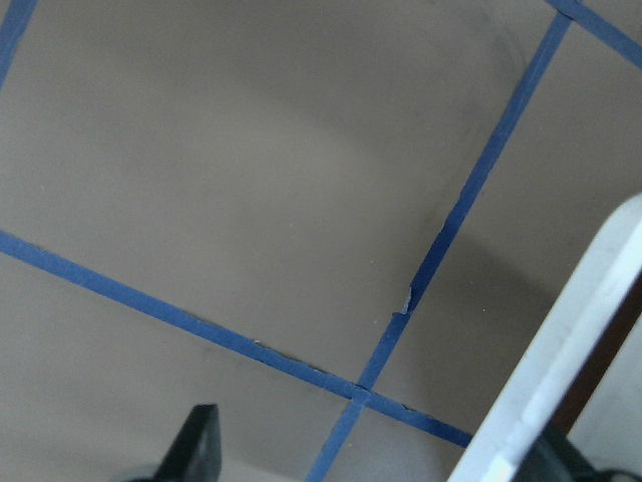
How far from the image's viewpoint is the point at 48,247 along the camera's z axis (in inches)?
9.25

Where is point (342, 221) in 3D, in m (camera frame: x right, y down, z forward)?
(0.009, -0.009, 0.253)

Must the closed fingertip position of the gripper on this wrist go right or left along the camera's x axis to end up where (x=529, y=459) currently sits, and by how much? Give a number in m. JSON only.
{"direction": "right", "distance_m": 0.045}

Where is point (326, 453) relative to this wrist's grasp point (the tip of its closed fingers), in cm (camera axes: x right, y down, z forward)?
(-1.1, 6.9, 11.8)

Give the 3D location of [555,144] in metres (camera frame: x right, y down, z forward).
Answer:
(0.129, -0.053, 0.262)

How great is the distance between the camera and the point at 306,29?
0.764 ft

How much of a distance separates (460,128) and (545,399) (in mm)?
159

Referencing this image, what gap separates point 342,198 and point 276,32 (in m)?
0.090

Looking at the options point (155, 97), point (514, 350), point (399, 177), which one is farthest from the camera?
point (514, 350)

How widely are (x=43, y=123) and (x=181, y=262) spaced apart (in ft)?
0.308

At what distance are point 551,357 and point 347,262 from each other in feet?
0.440

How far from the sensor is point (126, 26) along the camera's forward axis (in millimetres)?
221

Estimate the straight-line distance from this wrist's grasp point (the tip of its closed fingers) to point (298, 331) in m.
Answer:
0.105

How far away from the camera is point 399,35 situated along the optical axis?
0.240m

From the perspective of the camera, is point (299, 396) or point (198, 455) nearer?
point (198, 455)

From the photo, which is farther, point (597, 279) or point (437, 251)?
point (437, 251)

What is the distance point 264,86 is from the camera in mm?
235

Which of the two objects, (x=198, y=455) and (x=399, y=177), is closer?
(x=198, y=455)

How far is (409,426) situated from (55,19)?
288 mm

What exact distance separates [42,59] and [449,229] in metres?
0.224

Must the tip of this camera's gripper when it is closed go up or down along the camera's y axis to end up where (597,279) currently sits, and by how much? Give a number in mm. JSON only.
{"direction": "up", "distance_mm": 48}

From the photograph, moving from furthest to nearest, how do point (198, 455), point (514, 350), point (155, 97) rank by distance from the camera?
point (514, 350)
point (155, 97)
point (198, 455)

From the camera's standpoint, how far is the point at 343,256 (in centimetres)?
25.7

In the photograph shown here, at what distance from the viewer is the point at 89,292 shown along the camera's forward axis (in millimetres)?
242

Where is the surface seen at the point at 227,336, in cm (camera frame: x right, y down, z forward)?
(-5.5, 5.5, 25.6)

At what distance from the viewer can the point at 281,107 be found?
0.238 meters

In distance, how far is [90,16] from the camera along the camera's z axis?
21.8cm
